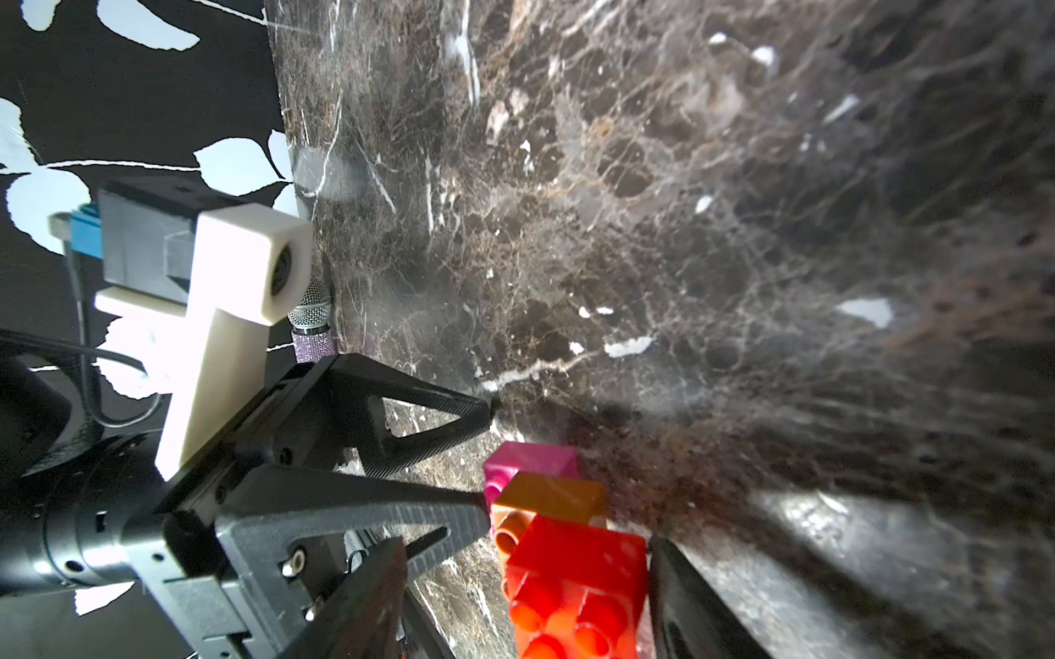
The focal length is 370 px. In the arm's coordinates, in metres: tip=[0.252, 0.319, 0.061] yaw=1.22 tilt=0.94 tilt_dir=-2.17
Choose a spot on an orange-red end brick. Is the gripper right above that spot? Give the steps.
Orange-red end brick: pixel (576, 576)
Going straight down, the gripper lands at: (533, 544)
Gap right in the picture ≈ 0.014 m
Gap up in the picture ≈ 0.002 m
Picture right, in the arm's axes = (cos(yaw), sin(yaw)) = (cos(1.22), sin(1.22)) = (0.344, 0.939)
Picture up, in the arm's axes = (-sin(yaw), cos(yaw)) = (-0.939, 0.344)
Move = gap right * picture right + gap up * picture up = 0.014 * (0.344, 0.939) + 0.002 * (-0.939, 0.344) = (0.003, 0.014) m
New position = tip + move = (0.252, 0.319) + (0.003, 0.014) = (0.255, 0.333) m
Distance to move = sqrt(0.003^2 + 0.014^2) = 0.014 m
Lined up (within 0.02 m)? 0.014 < 0.02, so yes
